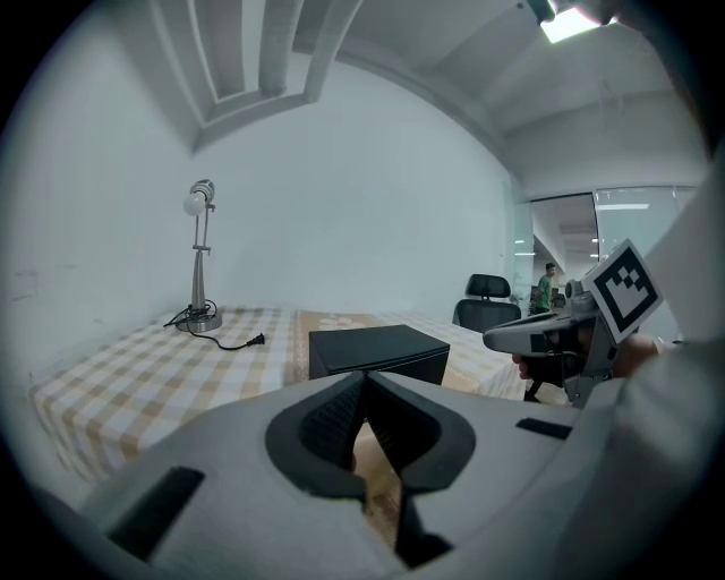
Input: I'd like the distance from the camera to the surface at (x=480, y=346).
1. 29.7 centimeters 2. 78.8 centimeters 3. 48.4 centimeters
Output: 3
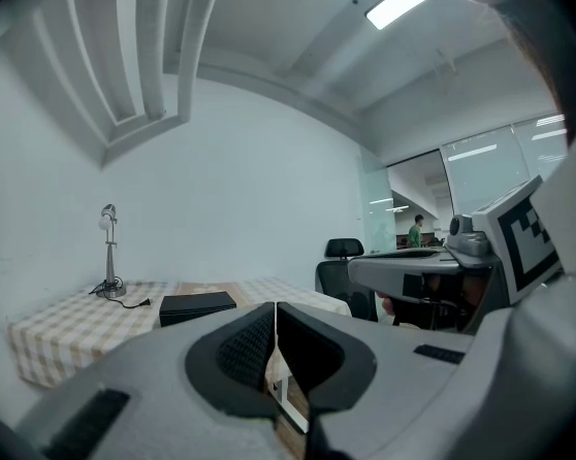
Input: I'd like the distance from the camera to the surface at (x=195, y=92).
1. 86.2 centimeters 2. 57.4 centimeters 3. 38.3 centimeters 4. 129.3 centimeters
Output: 1
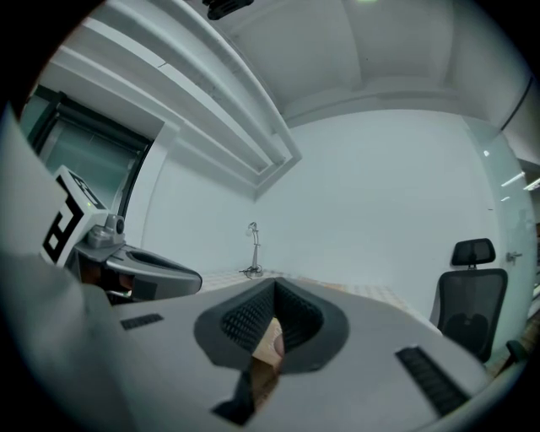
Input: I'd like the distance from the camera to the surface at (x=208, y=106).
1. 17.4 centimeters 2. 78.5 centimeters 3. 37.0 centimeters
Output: 2
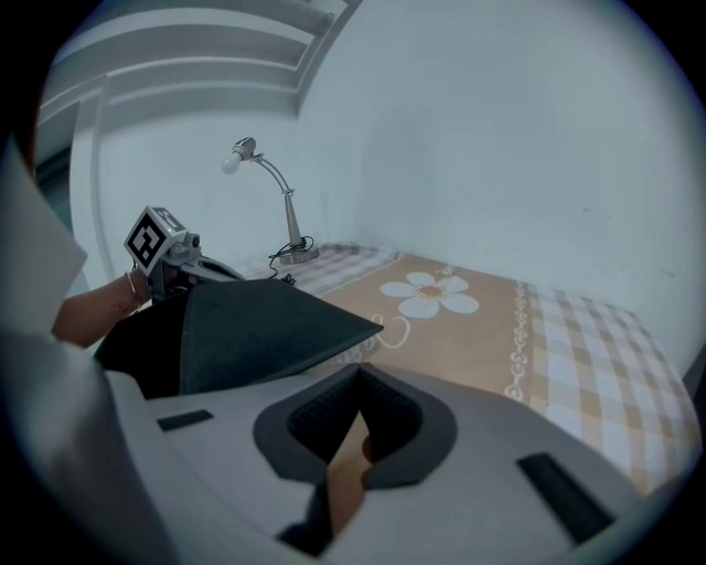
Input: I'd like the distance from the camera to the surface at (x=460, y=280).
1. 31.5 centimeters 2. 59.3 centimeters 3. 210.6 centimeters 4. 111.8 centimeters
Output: 1
